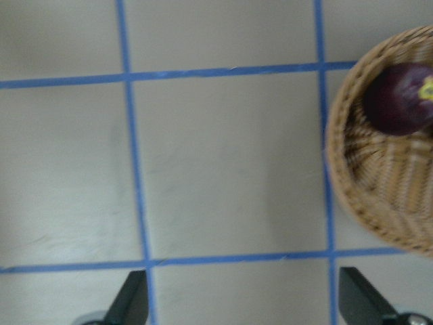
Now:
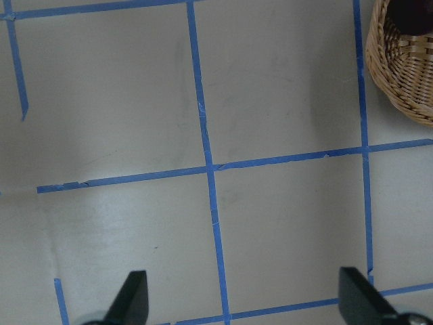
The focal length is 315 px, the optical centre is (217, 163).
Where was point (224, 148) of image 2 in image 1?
[165, 242]
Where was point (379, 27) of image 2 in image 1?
[336, 131]
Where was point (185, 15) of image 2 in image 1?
[125, 95]
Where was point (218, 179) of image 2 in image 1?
[157, 275]
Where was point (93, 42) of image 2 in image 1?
[23, 121]
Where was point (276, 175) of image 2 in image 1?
[223, 275]
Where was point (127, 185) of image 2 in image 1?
[55, 275]
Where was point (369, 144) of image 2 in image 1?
[337, 248]
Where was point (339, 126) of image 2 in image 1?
[300, 226]
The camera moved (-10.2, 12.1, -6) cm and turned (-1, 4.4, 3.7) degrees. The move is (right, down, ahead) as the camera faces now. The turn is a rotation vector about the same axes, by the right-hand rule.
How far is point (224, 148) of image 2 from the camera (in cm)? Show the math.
Match in image 1: (165, 242)
Lens distortion: small
Without the rotation = (165, 242) rotated by (1, -4.4, -3.7) degrees = (145, 241)
Shift in y = 241 - 148 = 93 px
Pixels from centre = 241 - 163 = 78 px
Depth = (focal length * move down - pixels from centre * move ahead) / shift = (315 * 12.1 - 78 * (-6)) / 93 = (3811.5 - (-468)) / 93 = 4279.5 / 93 = 46.0 cm
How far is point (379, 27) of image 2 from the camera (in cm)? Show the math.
Match in image 1: (336, 131)
Lens distortion: small
Without the rotation = (336, 131) rotated by (1, -4.4, -3.7) degrees = (307, 120)
Shift in y = 120 - 27 = 93 px
Pixels from centre = 120 - 163 = -43 px
Depth = (focal length * move down - pixels from centre * move ahead) / shift = (315 * 12.1 - (-43) * (-6)) / 93 = (3811.5 - 258) / 93 = 3553.5 / 93 = 38.2 cm
